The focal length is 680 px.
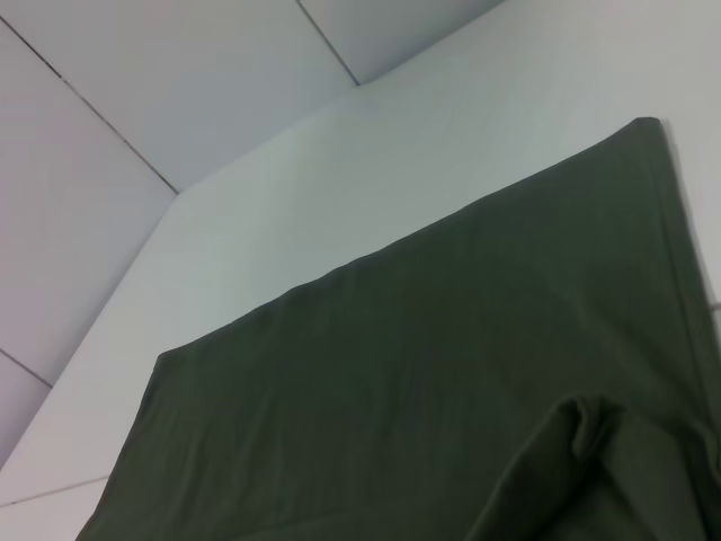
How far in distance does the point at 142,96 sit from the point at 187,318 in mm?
402

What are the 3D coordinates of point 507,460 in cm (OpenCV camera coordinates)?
(7.3, 9.7, 35.7)

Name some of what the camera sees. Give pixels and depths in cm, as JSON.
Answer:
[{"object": "shirt", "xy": [394, 373], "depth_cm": 46.3}]

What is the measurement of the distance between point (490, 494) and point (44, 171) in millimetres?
816

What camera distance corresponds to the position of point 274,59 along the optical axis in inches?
36.11

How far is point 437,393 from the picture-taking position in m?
0.423

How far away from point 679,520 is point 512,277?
0.671 feet

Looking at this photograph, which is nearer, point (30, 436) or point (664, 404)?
point (664, 404)

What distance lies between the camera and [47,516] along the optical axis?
0.639 m

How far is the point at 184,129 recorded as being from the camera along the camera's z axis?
40.01 inches

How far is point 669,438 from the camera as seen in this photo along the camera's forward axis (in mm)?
307

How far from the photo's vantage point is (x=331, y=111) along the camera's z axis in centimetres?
93.2

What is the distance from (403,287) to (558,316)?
0.150 metres

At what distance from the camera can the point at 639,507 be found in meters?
0.294

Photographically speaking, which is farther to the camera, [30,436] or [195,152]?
[195,152]

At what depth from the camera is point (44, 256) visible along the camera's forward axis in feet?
3.009

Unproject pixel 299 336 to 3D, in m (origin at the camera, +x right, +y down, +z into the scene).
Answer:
(-0.058, 0.054, 0.575)

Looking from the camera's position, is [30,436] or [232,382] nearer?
[232,382]
